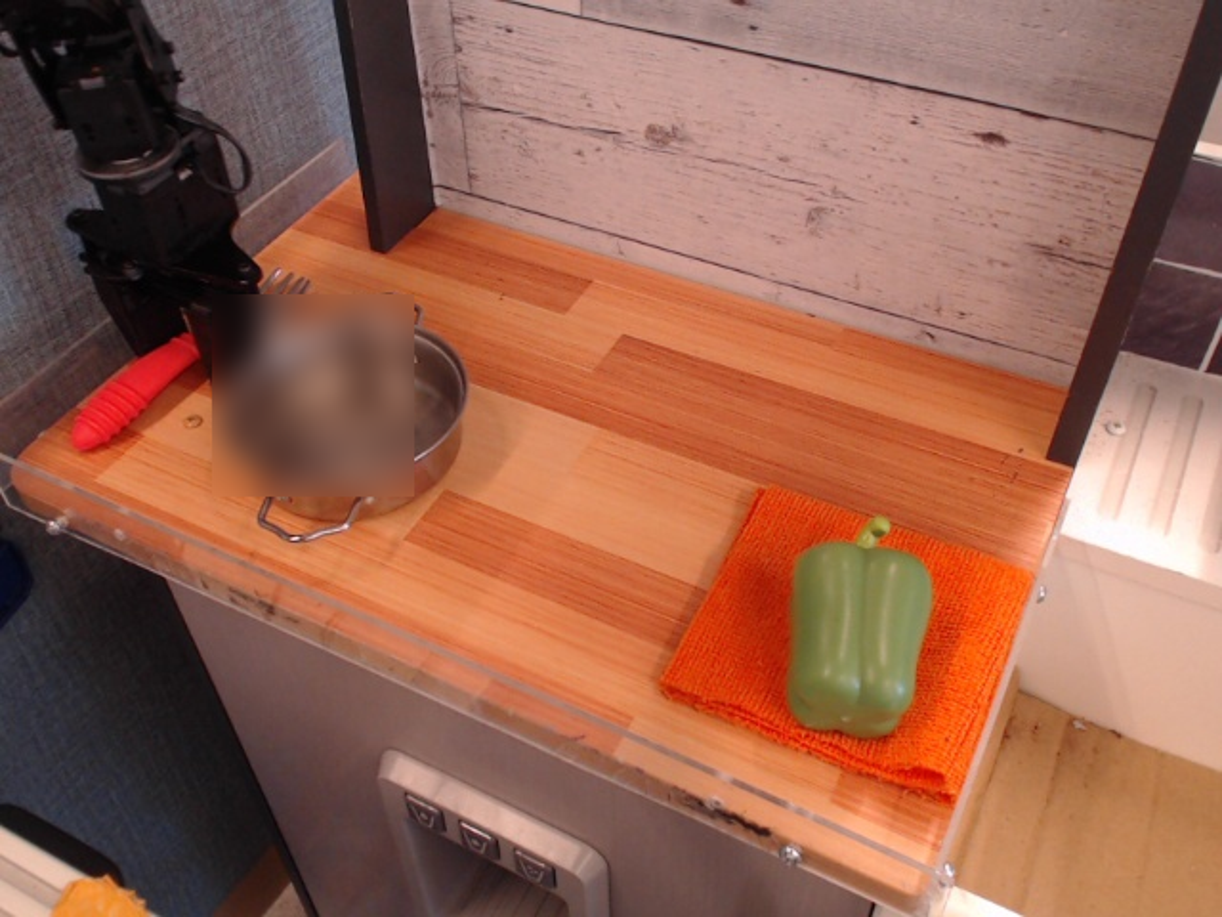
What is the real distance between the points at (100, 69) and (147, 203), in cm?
5.1
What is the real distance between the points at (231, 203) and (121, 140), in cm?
5.9
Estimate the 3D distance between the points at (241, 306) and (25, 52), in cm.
12.0
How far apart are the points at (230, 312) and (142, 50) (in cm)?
10.7
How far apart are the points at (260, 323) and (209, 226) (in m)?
0.048
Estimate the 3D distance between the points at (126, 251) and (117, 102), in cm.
6.9
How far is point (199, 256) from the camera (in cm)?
47.9
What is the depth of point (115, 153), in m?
0.445
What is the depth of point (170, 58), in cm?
45.8
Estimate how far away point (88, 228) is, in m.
0.501
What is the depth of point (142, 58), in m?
0.425
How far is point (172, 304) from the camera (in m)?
0.500
